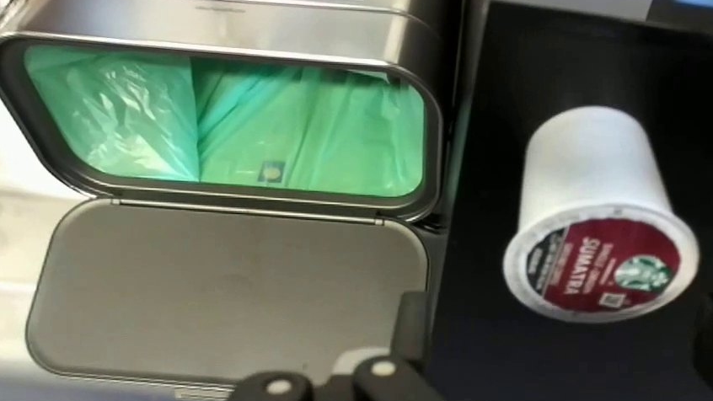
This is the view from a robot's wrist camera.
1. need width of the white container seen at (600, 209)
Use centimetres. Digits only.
4.5
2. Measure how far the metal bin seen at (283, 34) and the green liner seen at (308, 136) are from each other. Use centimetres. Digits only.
11.4
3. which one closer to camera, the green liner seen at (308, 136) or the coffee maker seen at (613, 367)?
coffee maker
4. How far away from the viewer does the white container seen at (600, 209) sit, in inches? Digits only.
5.8
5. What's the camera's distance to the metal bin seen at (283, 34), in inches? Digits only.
12.3
